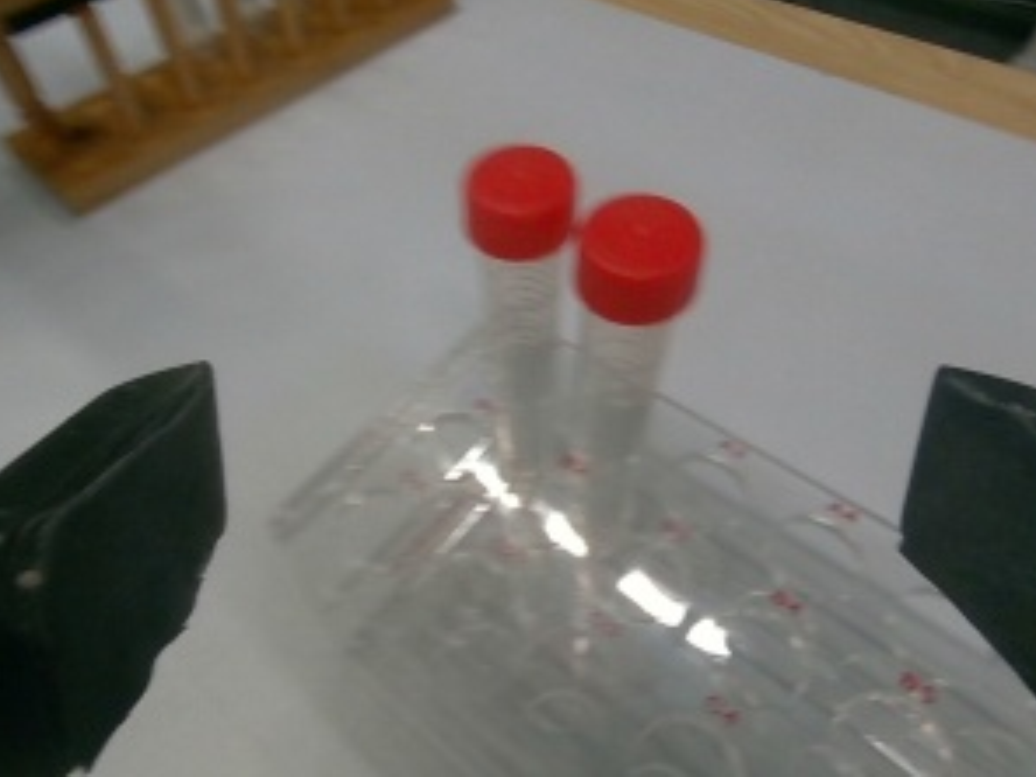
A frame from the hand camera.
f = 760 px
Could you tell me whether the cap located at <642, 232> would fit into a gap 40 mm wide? yes
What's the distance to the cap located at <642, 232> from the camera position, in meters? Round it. It's about 0.12 m away.
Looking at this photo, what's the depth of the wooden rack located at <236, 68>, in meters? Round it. 0.37 m.
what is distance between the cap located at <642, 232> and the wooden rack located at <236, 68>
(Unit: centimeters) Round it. approx 31 cm
